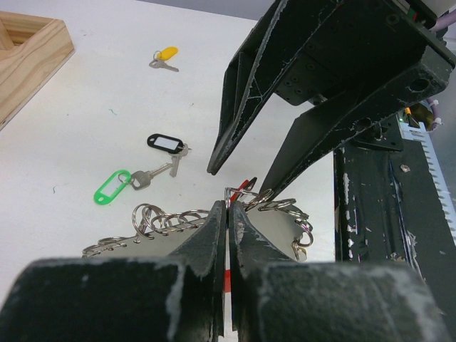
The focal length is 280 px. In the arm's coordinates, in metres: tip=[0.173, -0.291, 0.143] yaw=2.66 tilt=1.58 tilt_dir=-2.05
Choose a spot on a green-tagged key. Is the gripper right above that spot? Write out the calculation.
Green-tagged key: at (114, 187)
Where the gripper would land: (224, 285)
Error right in the picture ~ -0.123 m
Error up in the picture ~ 0.103 m
Picture right, in the arm's axes = (cos(yaw), sin(yaw)) = (cos(2.66), sin(2.66)) = (-0.886, 0.463)
Picture up, in the arm's axes = (-sin(yaw), cos(yaw)) = (-0.463, -0.886)
Move = error right * picture right + error up * picture up = -0.123 * (-0.886, 0.463) + 0.103 * (-0.463, -0.886) = (0.061, -0.148) m
Target = tip + move = (0.173, -0.291) + (0.061, -0.148) = (0.234, -0.439) m
Length of the move = sqrt(0.061**2 + (-0.148)**2) = 0.160 m
Lined up (within 0.02 m)? 0.160 >= 0.02, so no
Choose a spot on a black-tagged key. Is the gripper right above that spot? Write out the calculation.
Black-tagged key: at (165, 142)
Where the gripper would land: (224, 285)
Error right in the picture ~ -0.076 m
Error up in the picture ~ 0.171 m
Picture right, in the arm's axes = (cos(yaw), sin(yaw)) = (cos(2.66), sin(2.66)) = (-0.886, 0.463)
Picture up, in the arm's axes = (-sin(yaw), cos(yaw)) = (-0.463, -0.886)
Move = error right * picture right + error up * picture up = -0.076 * (-0.886, 0.463) + 0.171 * (-0.463, -0.886) = (-0.012, -0.187) m
Target = tip + move = (0.173, -0.291) + (-0.012, -0.187) = (0.161, -0.478) m
Length of the move = sqrt((-0.012)**2 + (-0.187)**2) = 0.187 m
Lined up (within 0.02 m)? 0.187 >= 0.02, so no
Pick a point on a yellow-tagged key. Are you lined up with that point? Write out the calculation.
Yellow-tagged key: at (167, 53)
Where the gripper would land: (224, 285)
Error right in the picture ~ -0.104 m
Error up in the picture ~ 0.390 m
Picture right, in the arm's axes = (cos(yaw), sin(yaw)) = (cos(2.66), sin(2.66)) = (-0.886, 0.463)
Picture up, in the arm's axes = (-sin(yaw), cos(yaw)) = (-0.463, -0.886)
Move = error right * picture right + error up * picture up = -0.104 * (-0.886, 0.463) + 0.390 * (-0.463, -0.886) = (-0.088, -0.394) m
Target = tip + move = (0.173, -0.291) + (-0.088, -0.394) = (0.085, -0.685) m
Length of the move = sqrt((-0.088)**2 + (-0.394)**2) = 0.404 m
Lined up (within 0.02 m)? 0.404 >= 0.02, so no
